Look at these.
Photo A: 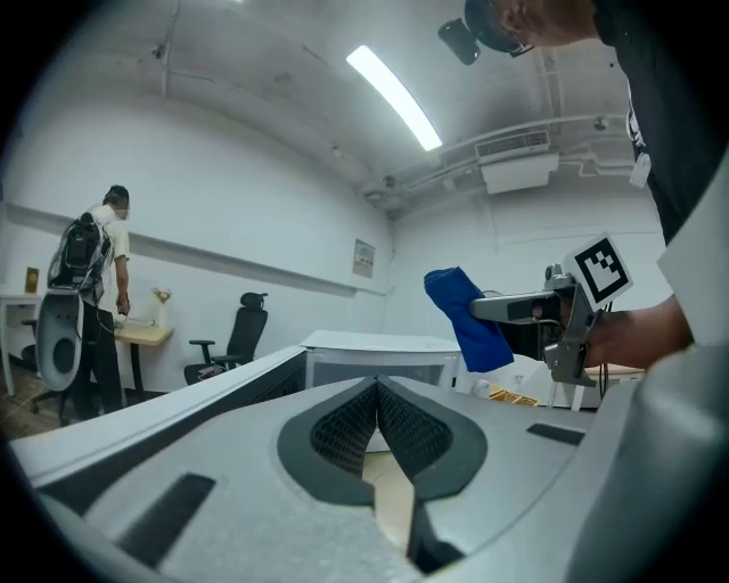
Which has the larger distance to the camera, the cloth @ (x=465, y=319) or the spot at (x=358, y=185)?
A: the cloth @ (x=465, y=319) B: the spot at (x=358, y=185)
B
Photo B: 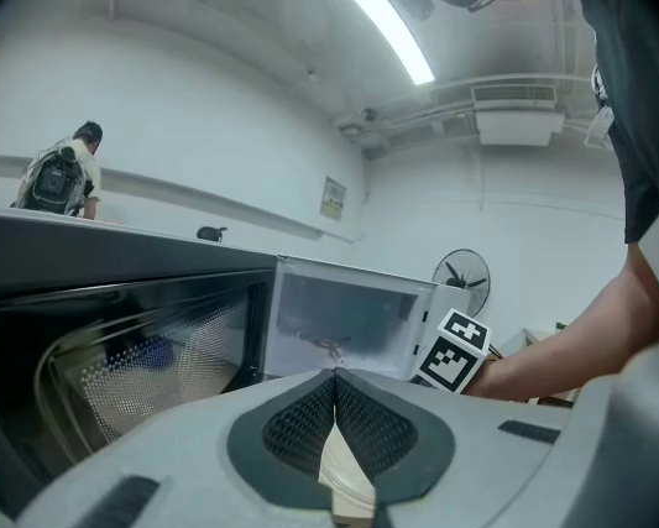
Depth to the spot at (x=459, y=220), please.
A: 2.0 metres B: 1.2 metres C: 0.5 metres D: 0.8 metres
A
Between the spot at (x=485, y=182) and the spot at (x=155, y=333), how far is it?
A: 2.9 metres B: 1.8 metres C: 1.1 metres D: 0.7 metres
A
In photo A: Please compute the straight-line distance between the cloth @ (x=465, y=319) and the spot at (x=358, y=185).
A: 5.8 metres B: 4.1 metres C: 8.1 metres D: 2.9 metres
D
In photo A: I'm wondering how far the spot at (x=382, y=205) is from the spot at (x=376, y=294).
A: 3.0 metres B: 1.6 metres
B
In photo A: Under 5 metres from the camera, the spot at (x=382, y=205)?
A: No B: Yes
B
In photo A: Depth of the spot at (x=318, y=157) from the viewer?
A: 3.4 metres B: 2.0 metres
B
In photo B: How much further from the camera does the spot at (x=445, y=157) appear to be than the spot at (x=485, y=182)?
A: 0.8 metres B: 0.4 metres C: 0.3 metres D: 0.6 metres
B
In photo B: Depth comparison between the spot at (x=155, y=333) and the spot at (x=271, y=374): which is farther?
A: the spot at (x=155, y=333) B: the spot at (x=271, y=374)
B
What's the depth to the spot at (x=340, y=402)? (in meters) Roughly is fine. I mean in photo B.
0.1 metres.
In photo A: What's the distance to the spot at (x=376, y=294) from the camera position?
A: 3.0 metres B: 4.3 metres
A
